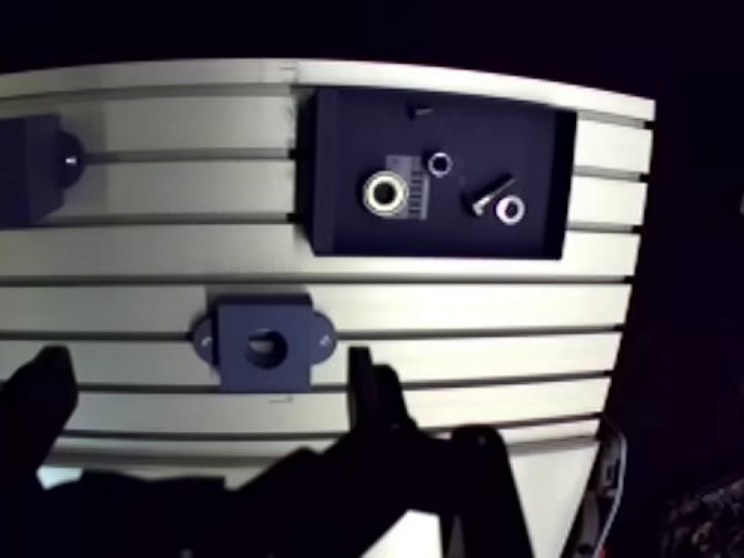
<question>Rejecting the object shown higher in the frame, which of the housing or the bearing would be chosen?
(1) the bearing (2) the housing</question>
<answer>2</answer>
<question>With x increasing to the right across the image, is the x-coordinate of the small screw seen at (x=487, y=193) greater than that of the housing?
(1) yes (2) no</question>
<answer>1</answer>
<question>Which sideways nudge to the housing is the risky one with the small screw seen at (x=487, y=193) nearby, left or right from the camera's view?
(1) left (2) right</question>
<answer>2</answer>
